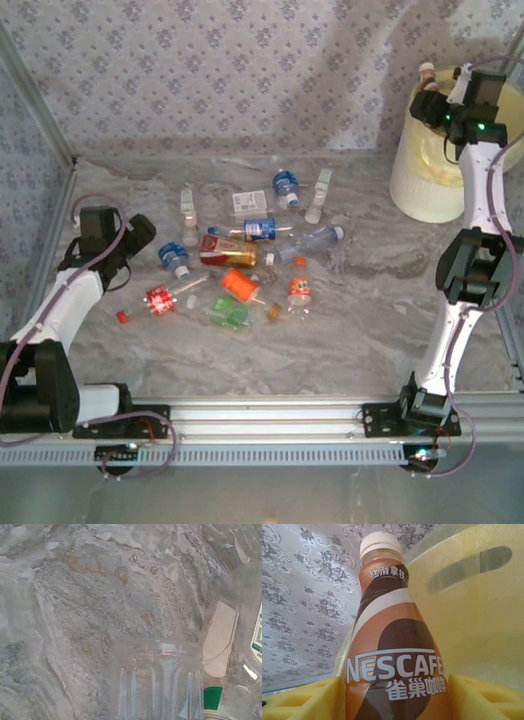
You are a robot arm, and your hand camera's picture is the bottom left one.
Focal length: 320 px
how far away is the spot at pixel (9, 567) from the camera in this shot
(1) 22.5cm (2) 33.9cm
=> (1) 22.5cm
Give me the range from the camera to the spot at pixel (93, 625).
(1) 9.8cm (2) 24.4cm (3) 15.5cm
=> (2) 24.4cm
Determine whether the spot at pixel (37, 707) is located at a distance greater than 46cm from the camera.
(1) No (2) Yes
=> (1) No
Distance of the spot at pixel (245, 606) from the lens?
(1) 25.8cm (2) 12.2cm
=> (1) 25.8cm
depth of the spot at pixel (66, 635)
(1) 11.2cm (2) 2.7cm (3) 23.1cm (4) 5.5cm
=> (3) 23.1cm
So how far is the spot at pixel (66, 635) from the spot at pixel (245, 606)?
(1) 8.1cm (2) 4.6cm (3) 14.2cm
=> (3) 14.2cm
